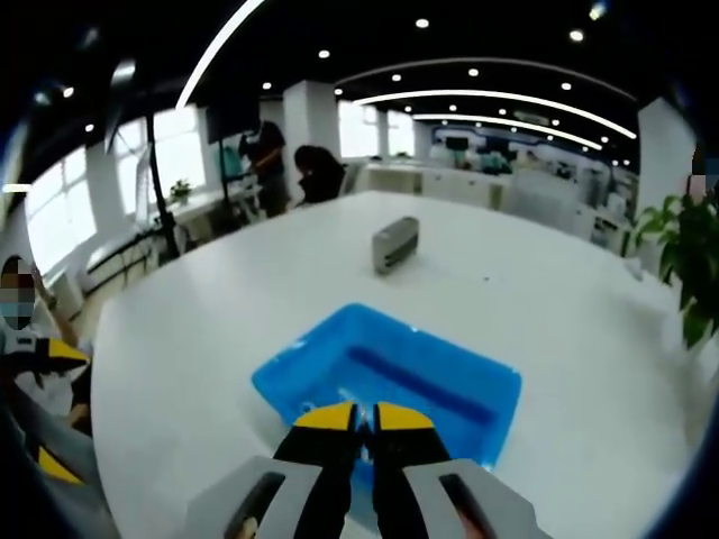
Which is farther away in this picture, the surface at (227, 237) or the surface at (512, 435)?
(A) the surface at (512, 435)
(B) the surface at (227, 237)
(B)

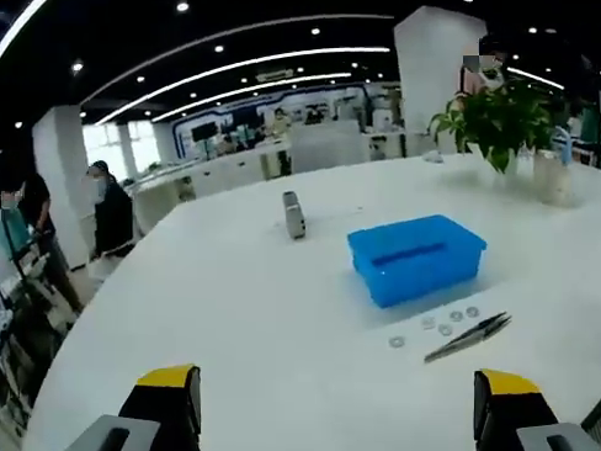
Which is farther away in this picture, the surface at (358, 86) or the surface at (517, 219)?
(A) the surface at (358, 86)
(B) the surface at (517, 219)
(A)

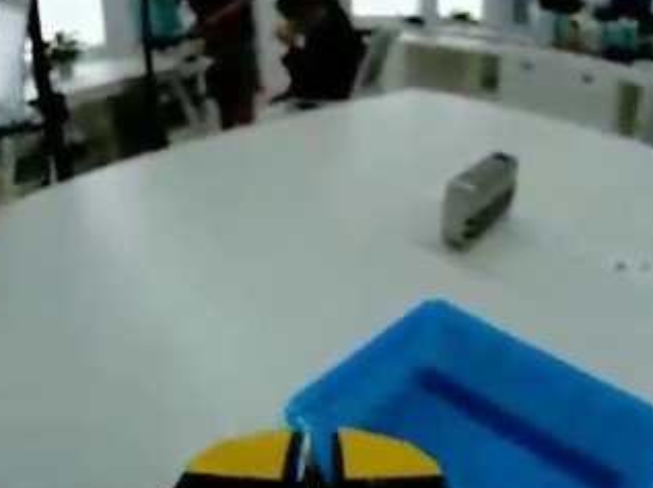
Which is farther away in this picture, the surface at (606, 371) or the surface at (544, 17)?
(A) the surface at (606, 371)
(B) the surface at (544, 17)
(B)

